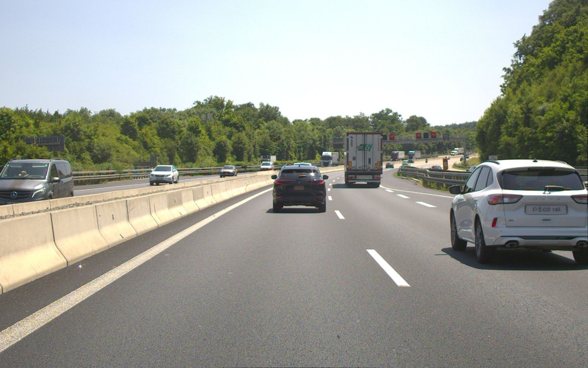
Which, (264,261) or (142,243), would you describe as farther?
(142,243)

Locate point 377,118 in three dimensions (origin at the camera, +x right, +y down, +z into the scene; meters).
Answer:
(6.06, -4.34, 74.42)

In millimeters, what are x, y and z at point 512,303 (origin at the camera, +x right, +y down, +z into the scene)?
(2502, 1384, 11902)

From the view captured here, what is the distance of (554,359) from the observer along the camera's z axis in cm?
844

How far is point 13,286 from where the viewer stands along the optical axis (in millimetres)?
12414

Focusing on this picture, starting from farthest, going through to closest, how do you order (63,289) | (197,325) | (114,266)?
(114,266)
(63,289)
(197,325)

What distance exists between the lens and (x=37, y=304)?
11.6 metres

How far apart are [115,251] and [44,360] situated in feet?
34.3

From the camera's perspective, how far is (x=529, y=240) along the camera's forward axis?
48.1 feet

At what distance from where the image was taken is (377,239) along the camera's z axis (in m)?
22.1

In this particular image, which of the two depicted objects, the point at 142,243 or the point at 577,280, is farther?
the point at 142,243

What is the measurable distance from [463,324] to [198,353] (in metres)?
2.89

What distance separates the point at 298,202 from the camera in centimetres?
3398

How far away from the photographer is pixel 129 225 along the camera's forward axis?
70.7 ft

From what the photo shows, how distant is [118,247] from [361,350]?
1121 cm

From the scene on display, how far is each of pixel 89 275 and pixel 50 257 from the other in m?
0.63

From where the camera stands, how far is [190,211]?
3118 cm

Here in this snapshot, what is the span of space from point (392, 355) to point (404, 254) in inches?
400

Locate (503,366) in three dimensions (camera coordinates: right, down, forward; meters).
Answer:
(1.63, 1.42, 8.06)

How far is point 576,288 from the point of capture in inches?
534

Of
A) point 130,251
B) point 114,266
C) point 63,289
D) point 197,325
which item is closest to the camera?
point 197,325

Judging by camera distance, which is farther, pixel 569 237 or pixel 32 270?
pixel 569 237

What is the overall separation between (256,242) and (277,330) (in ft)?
36.2
